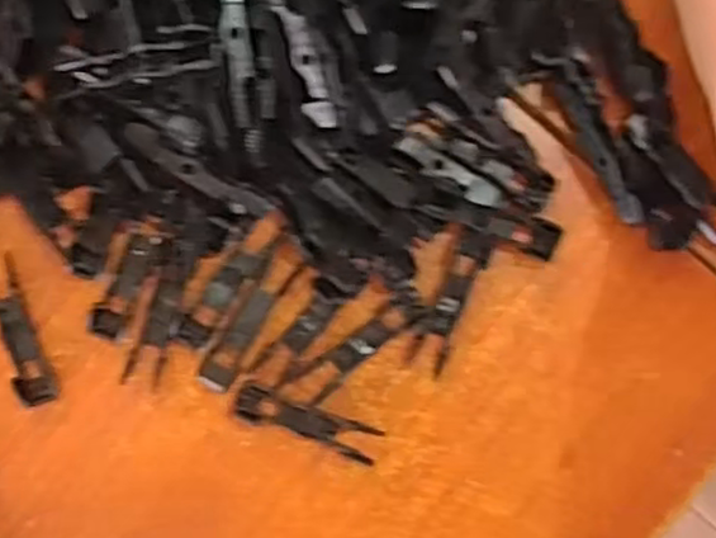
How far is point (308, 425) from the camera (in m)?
0.323
